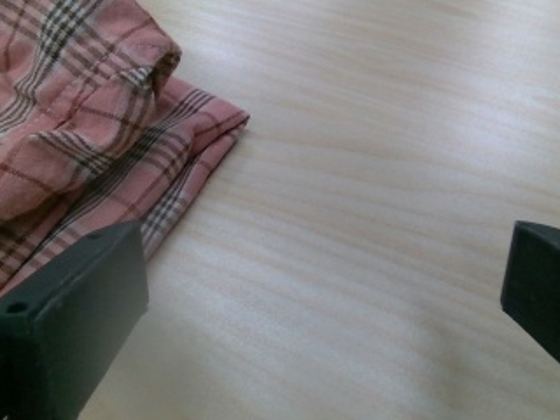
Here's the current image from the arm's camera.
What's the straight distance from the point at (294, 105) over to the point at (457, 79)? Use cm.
8.0
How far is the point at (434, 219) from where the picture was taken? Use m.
0.136
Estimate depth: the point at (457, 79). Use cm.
17.8
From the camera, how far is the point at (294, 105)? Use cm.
16.8
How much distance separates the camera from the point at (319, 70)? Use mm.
182
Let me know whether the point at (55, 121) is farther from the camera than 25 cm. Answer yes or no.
no
